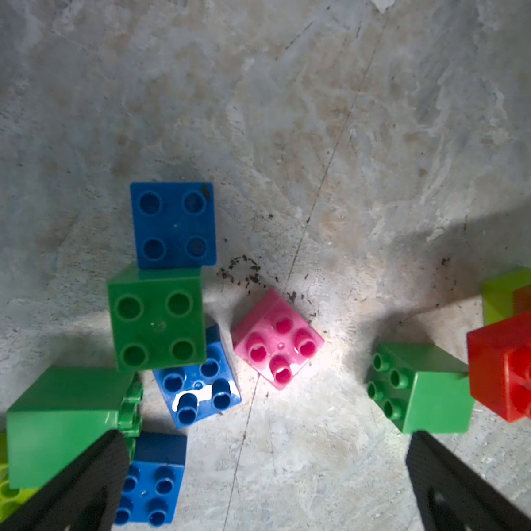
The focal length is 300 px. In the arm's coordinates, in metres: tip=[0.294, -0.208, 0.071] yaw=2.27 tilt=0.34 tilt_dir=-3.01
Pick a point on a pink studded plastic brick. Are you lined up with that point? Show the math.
Pink studded plastic brick: at (276, 341)
Spot straight below the gripper: (249, 368)
Error right in the picture ≈ 0.013 m
Error up in the picture ≈ 0.011 m
Picture right, in the arm's axes = (cos(yaw), sin(yaw)) = (cos(2.27), sin(2.27)) = (-0.644, 0.765)
Picture up, in the arm's axes = (-sin(yaw), cos(yaw)) = (-0.765, -0.644)
Move = error right * picture right + error up * picture up = 0.013 * (-0.644, 0.765) + 0.011 * (-0.765, -0.644) = (-0.017, 0.003) m
New position = tip + move = (0.294, -0.208) + (-0.017, 0.003) = (0.277, -0.205) m
Distance to move = sqrt((-0.017)^2 + 0.003^2) = 0.017 m
Lined up (within 0.02 m)? 0.017 < 0.02, so yes
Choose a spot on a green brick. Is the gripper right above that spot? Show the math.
Green brick: at (418, 388)
Spot straight below the gripper: (249, 368)
Error right in the picture ≈ 0.082 m
Error up in the picture ≈ -0.013 m
Picture right, in the arm's axes = (cos(yaw), sin(yaw)) = (cos(2.27), sin(2.27)) = (-0.644, 0.765)
Picture up, in the arm's axes = (-sin(yaw), cos(yaw)) = (-0.765, -0.644)
Move = error right * picture right + error up * picture up = 0.082 * (-0.644, 0.765) + (-0.013) * (-0.765, -0.644) = (-0.043, 0.071) m
New position = tip + move = (0.294, -0.208) + (-0.043, 0.071) = (0.251, -0.137) m
Distance to move = sqrt((-0.043)^2 + 0.071^2) = 0.083 m
Lined up (within 0.02 m)? 0.083 >= 0.02, so no
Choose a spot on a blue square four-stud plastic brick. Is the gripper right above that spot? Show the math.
Blue square four-stud plastic brick: at (173, 207)
Spot straight below the gripper: (249, 368)
Error right in the picture ≈ -0.031 m
Error up in the picture ≈ 0.069 m
Picture right, in the arm's axes = (cos(yaw), sin(yaw)) = (cos(2.27), sin(2.27)) = (-0.644, 0.765)
Picture up, in the arm's axes = (-sin(yaw), cos(yaw)) = (-0.765, -0.644)
Move = error right * picture right + error up * picture up = -0.031 * (-0.644, 0.765) + 0.069 * (-0.765, -0.644) = (-0.033, -0.068) m
New position = tip + move = (0.294, -0.208) + (-0.033, -0.068) = (0.261, -0.276) m
Distance to move = sqrt((-0.033)^2 + (-0.068)^2) = 0.076 m
Lined up (within 0.02 m)? 0.076 >= 0.02, so no
